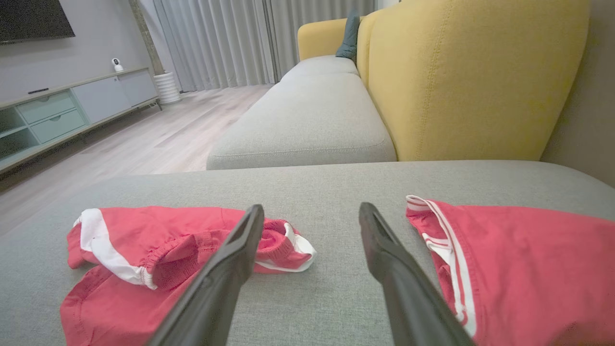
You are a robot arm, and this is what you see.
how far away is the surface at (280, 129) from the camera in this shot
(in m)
~0.729m
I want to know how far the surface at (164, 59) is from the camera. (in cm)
~324.9cm
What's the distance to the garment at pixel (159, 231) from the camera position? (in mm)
~284mm
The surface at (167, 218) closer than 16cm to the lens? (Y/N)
N
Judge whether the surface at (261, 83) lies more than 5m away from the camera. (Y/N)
N
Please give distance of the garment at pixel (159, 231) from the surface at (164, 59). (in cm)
~397.6cm
